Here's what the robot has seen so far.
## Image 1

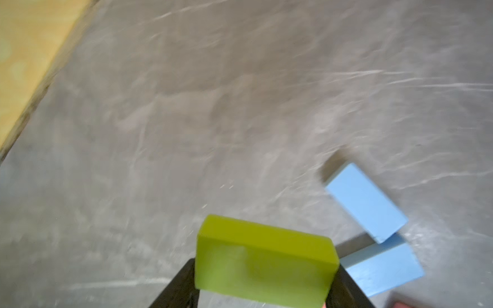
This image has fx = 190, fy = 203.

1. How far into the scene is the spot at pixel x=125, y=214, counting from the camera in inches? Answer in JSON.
{"estimate_in": 9.1}
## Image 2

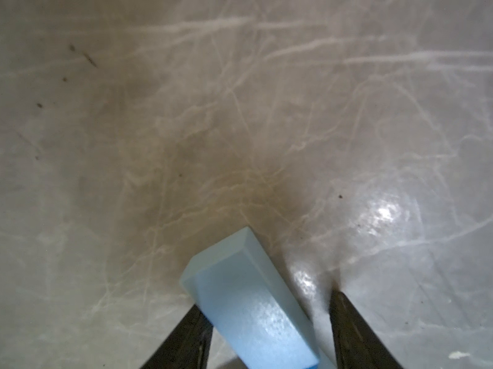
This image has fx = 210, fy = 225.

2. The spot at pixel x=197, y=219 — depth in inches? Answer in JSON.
{"estimate_in": 3.4}
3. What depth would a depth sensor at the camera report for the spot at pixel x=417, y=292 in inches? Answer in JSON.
{"estimate_in": 3.3}
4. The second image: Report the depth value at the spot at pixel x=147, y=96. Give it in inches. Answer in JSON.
{"estimate_in": 3.0}
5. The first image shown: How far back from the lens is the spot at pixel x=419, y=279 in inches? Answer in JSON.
{"estimate_in": 5.9}
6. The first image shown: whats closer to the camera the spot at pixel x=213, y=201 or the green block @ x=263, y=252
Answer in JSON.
{"estimate": "green block @ x=263, y=252"}
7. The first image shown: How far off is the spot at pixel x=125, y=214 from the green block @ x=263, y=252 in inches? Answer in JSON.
{"estimate_in": 8.7}
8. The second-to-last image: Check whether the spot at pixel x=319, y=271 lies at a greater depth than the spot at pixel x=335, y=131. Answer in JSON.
{"estimate": false}
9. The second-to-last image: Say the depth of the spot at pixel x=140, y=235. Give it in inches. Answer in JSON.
{"estimate_in": 8.9}
